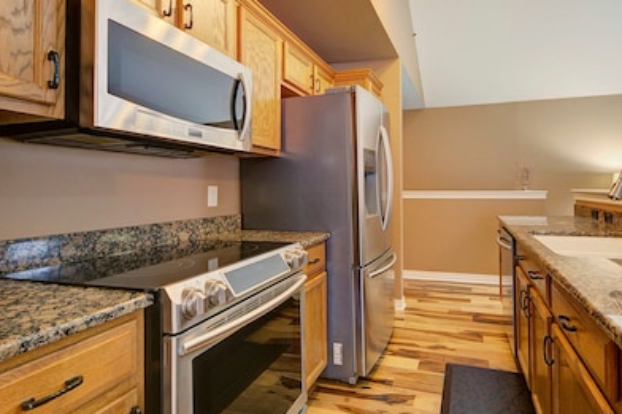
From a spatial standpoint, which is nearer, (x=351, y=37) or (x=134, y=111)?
(x=134, y=111)

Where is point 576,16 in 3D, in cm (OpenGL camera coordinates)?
(243, 174, -295)

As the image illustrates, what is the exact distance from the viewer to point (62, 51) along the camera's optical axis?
3.52ft

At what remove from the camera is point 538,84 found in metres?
3.73

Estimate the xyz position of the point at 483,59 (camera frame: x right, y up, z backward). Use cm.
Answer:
(184, 157, -359)

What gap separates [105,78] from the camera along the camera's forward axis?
1.08 metres

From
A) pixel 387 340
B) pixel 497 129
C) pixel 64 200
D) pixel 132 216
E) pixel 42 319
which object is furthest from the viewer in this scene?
pixel 497 129

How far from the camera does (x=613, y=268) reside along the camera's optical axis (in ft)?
3.38

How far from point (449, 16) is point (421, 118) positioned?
146 centimetres

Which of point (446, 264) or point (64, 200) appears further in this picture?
point (446, 264)

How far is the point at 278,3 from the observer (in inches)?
87.2

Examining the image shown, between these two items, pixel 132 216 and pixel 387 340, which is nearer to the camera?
pixel 132 216

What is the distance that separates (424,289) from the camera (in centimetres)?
393

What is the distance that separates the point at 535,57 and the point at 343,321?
3324mm

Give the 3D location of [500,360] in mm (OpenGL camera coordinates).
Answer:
(1251, -992, -2309)

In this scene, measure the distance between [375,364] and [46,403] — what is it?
188cm

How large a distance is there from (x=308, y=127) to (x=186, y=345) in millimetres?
1386

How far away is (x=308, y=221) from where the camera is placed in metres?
2.14

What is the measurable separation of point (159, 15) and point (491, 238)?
12.8 feet

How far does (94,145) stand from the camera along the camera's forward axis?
142 cm

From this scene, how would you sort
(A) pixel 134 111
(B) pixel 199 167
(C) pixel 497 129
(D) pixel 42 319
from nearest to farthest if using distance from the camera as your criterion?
(D) pixel 42 319 → (A) pixel 134 111 → (B) pixel 199 167 → (C) pixel 497 129

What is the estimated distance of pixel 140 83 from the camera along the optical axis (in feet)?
3.92

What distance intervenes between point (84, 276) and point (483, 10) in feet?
11.7
